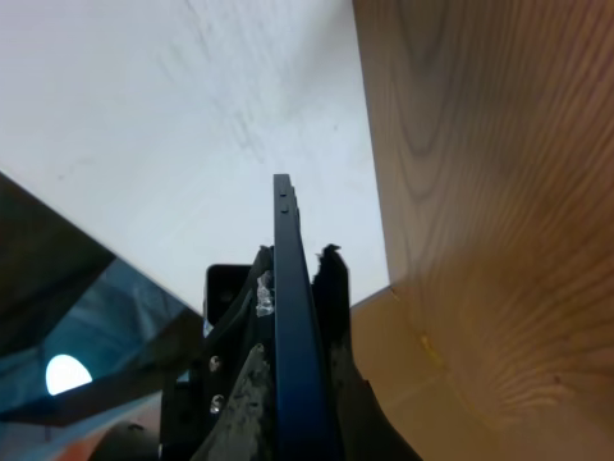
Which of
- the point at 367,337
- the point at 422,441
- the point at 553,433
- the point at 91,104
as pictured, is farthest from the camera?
the point at 367,337

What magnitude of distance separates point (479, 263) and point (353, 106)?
22.0 centimetres

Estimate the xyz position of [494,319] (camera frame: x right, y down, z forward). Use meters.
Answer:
(0.208, 0.099, 0.472)

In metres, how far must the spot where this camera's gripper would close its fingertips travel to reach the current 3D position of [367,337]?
0.931

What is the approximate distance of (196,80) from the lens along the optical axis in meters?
0.369

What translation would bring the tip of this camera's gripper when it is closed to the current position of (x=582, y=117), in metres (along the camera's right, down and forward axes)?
(0.143, -0.091, 0.119)

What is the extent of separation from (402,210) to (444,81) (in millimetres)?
279

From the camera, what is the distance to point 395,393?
3.001 feet

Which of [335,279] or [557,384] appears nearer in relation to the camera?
[335,279]

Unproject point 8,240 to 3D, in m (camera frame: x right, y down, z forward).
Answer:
(-0.889, 0.028, 1.183)

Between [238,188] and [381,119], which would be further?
[238,188]

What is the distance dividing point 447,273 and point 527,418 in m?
0.210

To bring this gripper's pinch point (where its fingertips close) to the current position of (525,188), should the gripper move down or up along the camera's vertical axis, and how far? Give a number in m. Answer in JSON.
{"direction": "up", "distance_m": 0.063}

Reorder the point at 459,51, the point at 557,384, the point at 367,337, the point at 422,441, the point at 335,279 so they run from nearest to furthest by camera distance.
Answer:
the point at 335,279 → the point at 459,51 → the point at 557,384 → the point at 422,441 → the point at 367,337

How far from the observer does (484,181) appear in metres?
0.334

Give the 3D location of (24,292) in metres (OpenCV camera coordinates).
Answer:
(-0.954, 0.209, 1.347)

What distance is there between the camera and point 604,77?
191mm

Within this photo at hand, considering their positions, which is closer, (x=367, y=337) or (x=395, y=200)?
(x=395, y=200)

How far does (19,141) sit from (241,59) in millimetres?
206

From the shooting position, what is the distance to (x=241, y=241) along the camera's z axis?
1.949 feet

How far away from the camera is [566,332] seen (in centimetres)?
34.2

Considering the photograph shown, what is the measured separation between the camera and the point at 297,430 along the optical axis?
0.068 metres

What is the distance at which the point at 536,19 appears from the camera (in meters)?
0.207

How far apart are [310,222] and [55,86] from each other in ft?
1.262

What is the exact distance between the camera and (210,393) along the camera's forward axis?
17.8 cm

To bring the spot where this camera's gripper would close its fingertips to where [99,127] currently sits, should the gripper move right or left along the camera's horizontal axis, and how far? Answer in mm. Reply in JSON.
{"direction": "left", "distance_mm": 183}

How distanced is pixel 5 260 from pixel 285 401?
58.98 inches
